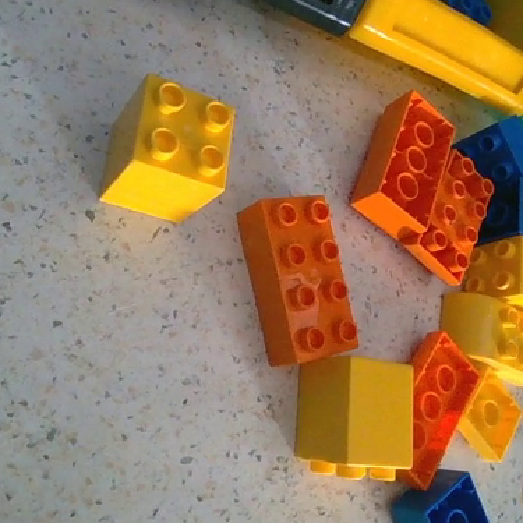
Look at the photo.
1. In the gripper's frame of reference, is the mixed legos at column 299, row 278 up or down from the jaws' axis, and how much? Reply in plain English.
It's 2.4 cm down.
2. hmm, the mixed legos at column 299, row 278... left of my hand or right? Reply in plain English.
Should be right.
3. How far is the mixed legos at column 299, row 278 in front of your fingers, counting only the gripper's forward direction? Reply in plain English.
Roughly 11.6 cm ahead of the tips.
